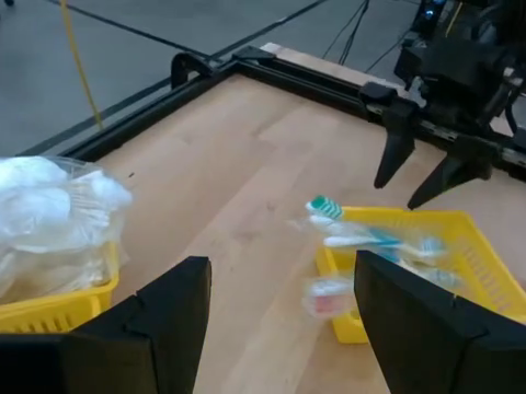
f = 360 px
Input: Tell me the along-axis distance from the gripper's tips to the yellow tray at pixel <492, 290>. Use cm.
Output: Measured along the approach axis, the fingertips are short of the yellow tray at pixel <492, 290> by 15 cm.
Input: To center the yellow tray at pixel <492, 290> on the gripper's axis, what sideways and vertical motion is required? Use cm.
Output: Relative to where the gripper currently aims, the yellow tray at pixel <492, 290> lies 19 cm to the right and 11 cm down.
